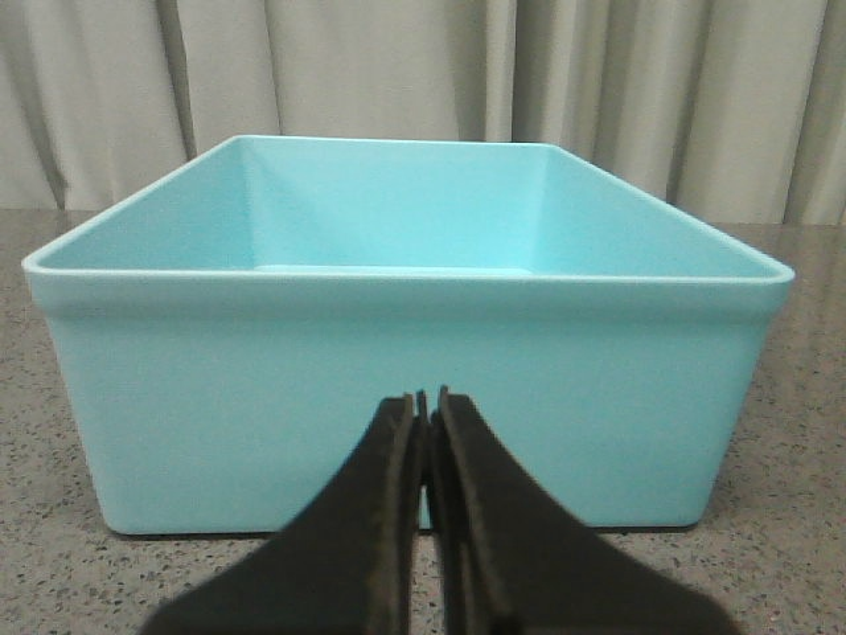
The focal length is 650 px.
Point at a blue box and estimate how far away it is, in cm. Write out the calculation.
Position in the image: (411, 384)
Opposite edges: (52, 338), (768, 326)
Apparent size = √((768 − 52)² + (338 − 326)²) = 716 px
Physical size ≈ 22.1 cm
Depth = focal length × physical size / apparent size = 650 × 22.1 / 716 = 20.1 cm
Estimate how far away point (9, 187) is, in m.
0.656
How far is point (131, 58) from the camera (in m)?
0.612
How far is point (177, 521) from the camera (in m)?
0.226
